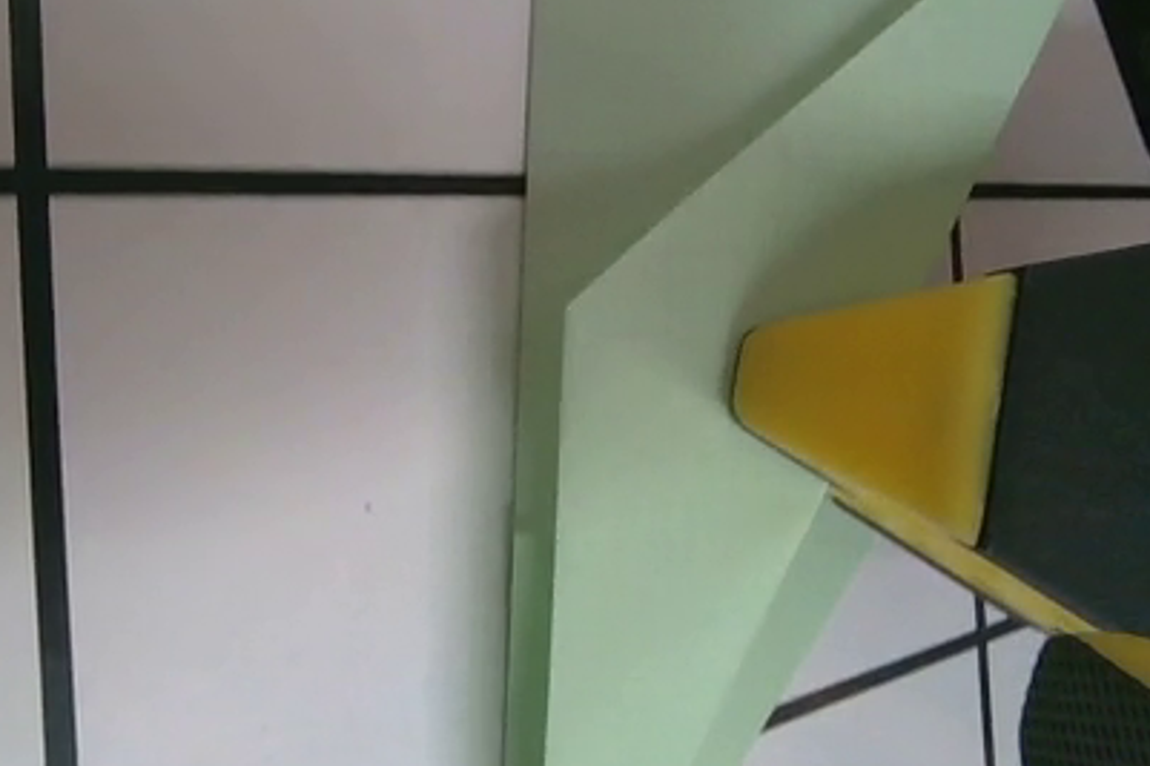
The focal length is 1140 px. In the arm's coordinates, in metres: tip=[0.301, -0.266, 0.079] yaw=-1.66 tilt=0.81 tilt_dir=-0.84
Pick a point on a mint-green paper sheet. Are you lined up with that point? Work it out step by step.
Mint-green paper sheet: pixel (692, 150)
Going straight down, the gripper lands at: (168, 570)
Gap right in the picture ~ 0.096 m
Gap up in the picture ~ 0.067 m
Picture right, in the arm's axes = (cos(yaw), sin(yaw)) = (cos(-1.66), sin(-1.66)) = (-0.089, -0.996)
Picture up, in the arm's axes = (-sin(yaw), cos(yaw)) = (0.996, -0.089)
Move = gap right * picture right + gap up * picture up = 0.096 * (-0.089, -0.996) + 0.067 * (0.996, -0.089) = (0.058, -0.102) m
New position = tip + move = (0.301, -0.266) + (0.058, -0.102) = (0.359, -0.368) m
Distance to move = sqrt(0.058**2 + (-0.102)**2) = 0.117 m
Lined up (within 0.02 m)? 0.117 >= 0.02, so no
